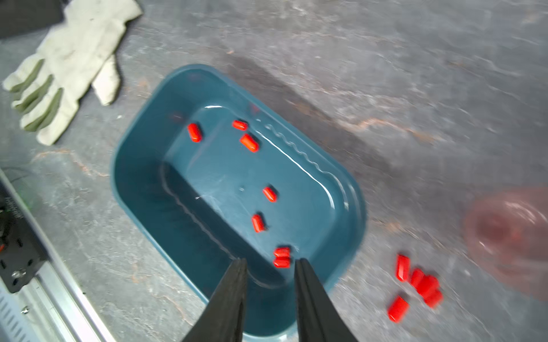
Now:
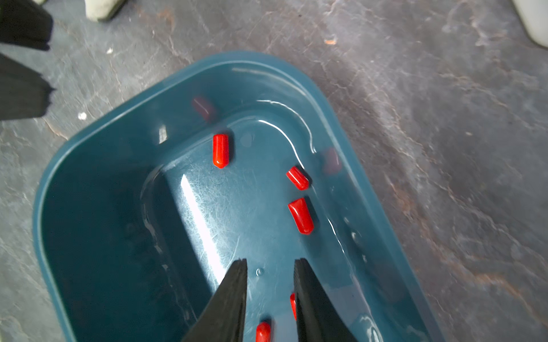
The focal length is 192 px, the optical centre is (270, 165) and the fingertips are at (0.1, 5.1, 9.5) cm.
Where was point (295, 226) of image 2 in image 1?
[250, 151]
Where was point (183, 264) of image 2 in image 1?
[198, 206]
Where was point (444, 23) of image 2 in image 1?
[281, 14]
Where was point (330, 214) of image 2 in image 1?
[265, 135]
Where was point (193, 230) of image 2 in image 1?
[196, 184]
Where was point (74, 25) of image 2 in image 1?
[97, 113]
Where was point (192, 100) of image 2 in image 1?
[168, 115]
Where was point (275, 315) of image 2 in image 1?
[260, 209]
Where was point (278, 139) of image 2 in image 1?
[222, 111]
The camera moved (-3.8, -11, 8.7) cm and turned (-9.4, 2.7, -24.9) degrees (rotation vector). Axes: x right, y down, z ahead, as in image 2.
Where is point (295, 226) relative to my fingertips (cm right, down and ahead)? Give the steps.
Same point in image 1: (250, 151)
Lens distortion: small
Without the rotation = (250, 151) rotated by (9.4, -2.7, 24.9) degrees = (255, 110)
Shift in y = 110 - 226 = -116 px
Pixels from centre = 110 - 165 = -55 px
Depth = (focal length * move down - pixels from centre * move ahead) / shift = (192 * (-11) - (-55) * 8.7) / (-116) = (-2112 - (-478.5)) / (-116) = -1633.5 / (-116) = 14.1 cm
Right of the camera ≈ 1.9 cm
Down from the camera ≈ 4.2 cm
Offset = (right, down, depth) - fingertips = (1.9, 4.2, 14.1) - (0.1, 5.1, 9.5) = (1.8, -0.9, 4.6) cm
Would closing now pinch that exact spot? no
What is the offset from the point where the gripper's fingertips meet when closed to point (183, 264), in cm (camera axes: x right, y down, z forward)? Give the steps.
Same point in image 1: (198, 206)
Lens distortion: small
Without the rotation = (198, 206) rotated by (9.4, -2.7, 24.9) degrees = (184, 139)
Shift in y = 139 - 264 = -125 px
Pixels from centre = 139 - 165 = -26 px
Depth = (focal length * move down - pixels from centre * move ahead) / shift = (192 * (-11) - (-26) * 8.7) / (-125) = (-2112 - (-226.2)) / (-125) = -1885.8 / (-125) = 15.1 cm
Right of the camera ≈ -6.7 cm
Down from the camera ≈ 7.2 cm
Offset = (right, down, depth) - fingertips = (-6.7, 7.2, 15.1) - (0.1, 5.1, 9.5) = (-6.8, 2.1, 5.6) cm
Would closing now pinch that exact spot? no
